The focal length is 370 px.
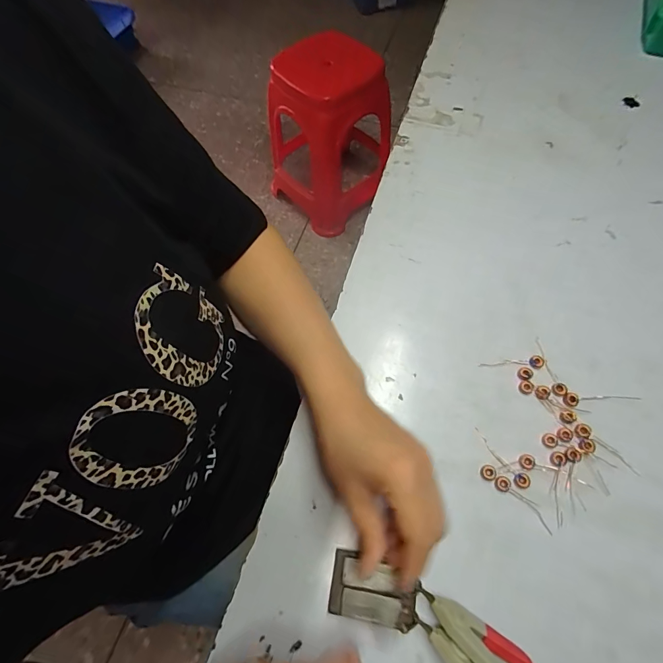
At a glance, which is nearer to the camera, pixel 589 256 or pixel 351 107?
pixel 589 256

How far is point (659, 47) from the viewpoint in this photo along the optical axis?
601 millimetres

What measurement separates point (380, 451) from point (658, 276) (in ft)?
1.339

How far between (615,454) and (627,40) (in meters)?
0.744

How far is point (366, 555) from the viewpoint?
0.247 meters

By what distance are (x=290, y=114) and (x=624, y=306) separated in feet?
3.482

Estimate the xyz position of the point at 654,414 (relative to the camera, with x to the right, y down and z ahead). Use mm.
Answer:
(302, 78, 346)

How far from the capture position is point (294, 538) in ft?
1.016

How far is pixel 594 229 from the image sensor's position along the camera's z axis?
446 mm

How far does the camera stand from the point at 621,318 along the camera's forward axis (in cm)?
39.6

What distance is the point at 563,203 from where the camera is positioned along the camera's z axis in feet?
1.509

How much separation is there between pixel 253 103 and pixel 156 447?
1950 mm

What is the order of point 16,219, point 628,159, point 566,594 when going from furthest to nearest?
point 628,159, point 566,594, point 16,219

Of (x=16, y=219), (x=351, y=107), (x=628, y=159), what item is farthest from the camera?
(x=351, y=107)

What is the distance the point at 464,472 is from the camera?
328 millimetres

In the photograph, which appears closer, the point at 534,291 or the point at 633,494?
the point at 633,494

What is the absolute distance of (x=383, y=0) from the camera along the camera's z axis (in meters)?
2.134

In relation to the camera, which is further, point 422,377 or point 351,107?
point 351,107

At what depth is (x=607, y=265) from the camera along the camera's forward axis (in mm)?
426

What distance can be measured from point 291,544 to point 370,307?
0.779 feet

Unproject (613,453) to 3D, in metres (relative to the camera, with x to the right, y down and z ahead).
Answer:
(0.253, 0.110, 0.331)

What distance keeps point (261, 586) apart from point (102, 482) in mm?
170

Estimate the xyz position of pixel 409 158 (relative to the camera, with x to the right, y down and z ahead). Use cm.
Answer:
(10.6, -23.5, 50.1)
